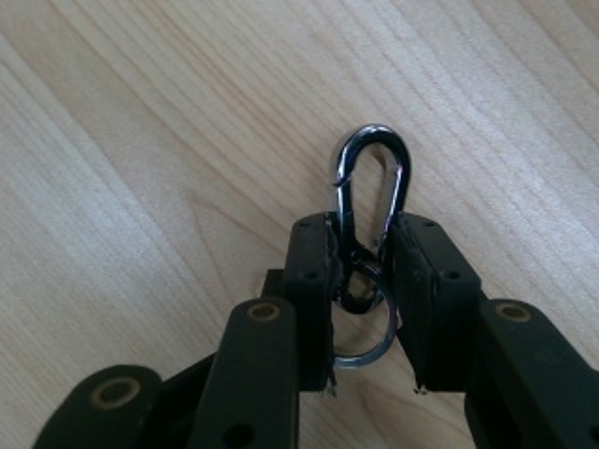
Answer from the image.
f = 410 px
Give the pixel coordinates of the shiny silver metal carabiner clip.
(371, 191)

Where in the image can you see the light wooden counter?
(120, 141)

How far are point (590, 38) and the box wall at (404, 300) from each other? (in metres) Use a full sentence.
I don't see the box wall anywhere in the frame.

closest to cam between point (423, 360) and point (526, 152)? Use a full sentence.
Between point (423, 360) and point (526, 152), the one more in the foreground is point (423, 360).

Where along the depth axis is point (43, 118), counting from the camera? (in metres) Use a full sentence.
The range from the camera to point (43, 118) is 0.124 m.

